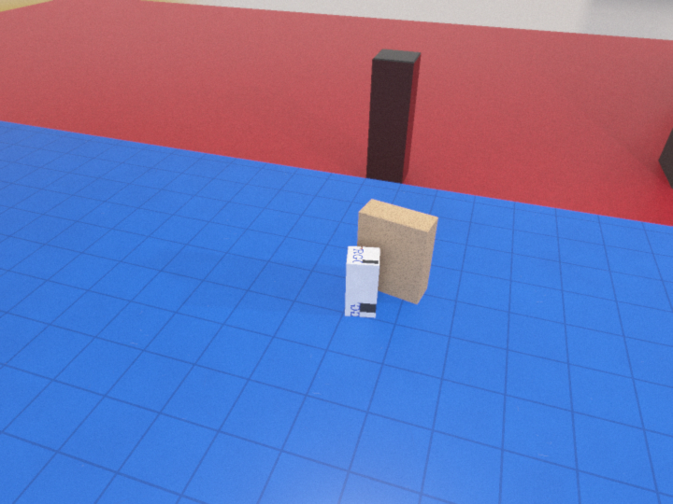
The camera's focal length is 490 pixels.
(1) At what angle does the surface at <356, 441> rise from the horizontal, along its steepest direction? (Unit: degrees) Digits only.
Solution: 0
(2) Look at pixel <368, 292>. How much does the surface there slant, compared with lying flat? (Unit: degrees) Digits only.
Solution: 90
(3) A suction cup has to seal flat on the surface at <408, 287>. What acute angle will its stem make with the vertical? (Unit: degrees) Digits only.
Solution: 90
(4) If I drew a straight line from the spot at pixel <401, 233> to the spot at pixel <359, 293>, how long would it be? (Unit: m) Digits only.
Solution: 0.059
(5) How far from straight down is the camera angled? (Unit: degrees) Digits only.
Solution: 54
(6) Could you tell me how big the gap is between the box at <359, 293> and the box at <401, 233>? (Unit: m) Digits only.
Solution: 0.011
